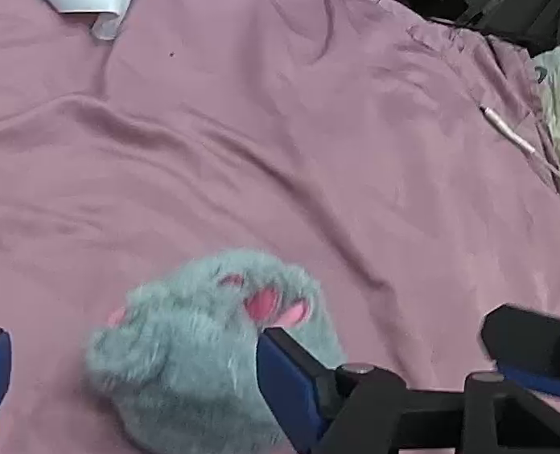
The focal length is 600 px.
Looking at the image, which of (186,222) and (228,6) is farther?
(228,6)

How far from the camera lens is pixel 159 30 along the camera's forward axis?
0.382 meters

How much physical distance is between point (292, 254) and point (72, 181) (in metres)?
0.121

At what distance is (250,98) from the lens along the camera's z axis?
1.261ft

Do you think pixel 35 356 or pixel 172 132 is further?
pixel 172 132

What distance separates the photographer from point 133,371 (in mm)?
194

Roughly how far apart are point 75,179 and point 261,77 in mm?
157

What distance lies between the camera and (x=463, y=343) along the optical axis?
0.346 meters

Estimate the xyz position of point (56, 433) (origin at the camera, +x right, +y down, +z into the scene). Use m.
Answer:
(-0.084, 0.083, 0.215)

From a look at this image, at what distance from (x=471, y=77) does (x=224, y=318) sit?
0.452m

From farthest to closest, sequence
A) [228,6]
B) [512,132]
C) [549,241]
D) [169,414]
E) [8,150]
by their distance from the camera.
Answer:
[512,132] > [549,241] > [228,6] > [8,150] > [169,414]

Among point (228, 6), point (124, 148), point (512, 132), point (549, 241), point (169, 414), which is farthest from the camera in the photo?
point (512, 132)

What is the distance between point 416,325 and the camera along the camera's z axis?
33.5cm

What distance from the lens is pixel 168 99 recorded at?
0.355 meters

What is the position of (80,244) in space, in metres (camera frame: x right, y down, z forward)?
(-0.092, 0.009, 0.269)

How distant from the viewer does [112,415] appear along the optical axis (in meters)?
0.229

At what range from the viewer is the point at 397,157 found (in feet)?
1.376

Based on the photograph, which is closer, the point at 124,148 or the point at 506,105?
the point at 124,148

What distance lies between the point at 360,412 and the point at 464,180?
403mm

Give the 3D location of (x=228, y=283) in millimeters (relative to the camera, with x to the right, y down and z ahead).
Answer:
(-19, 21, 223)

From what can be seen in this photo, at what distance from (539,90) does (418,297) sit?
15.12 inches

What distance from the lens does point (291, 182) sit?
1.143 feet

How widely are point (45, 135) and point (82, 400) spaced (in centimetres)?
14.3
